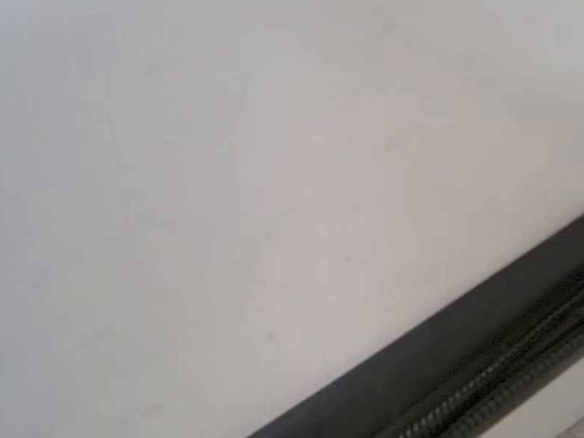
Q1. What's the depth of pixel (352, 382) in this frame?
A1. 79 mm

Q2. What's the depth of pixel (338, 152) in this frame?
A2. 65 mm

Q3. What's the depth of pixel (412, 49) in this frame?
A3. 63 mm

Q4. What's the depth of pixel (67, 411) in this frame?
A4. 64 mm

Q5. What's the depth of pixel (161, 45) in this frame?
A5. 57 mm

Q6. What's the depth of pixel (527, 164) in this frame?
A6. 76 mm

